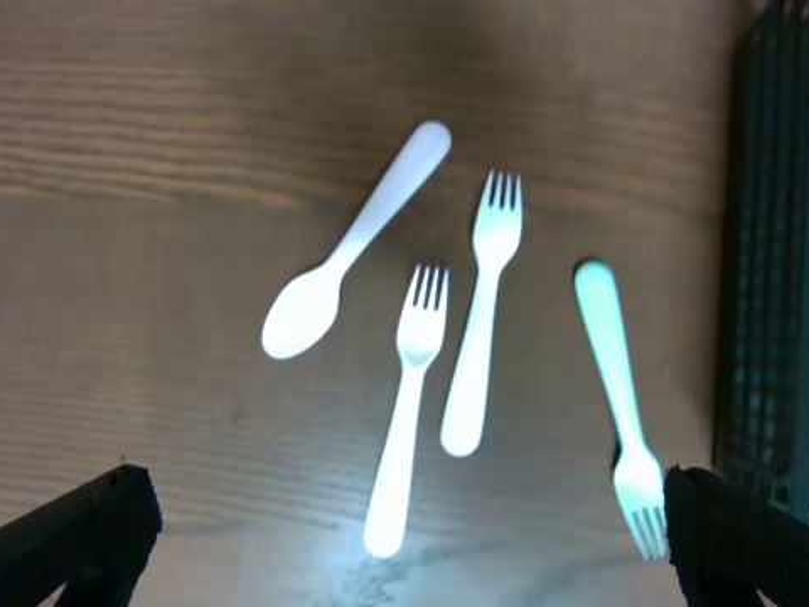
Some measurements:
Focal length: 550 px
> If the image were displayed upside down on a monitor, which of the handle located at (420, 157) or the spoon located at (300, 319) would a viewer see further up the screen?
The spoon.
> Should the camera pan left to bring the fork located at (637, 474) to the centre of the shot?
No.
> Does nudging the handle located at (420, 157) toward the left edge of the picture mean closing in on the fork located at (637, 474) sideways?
No.
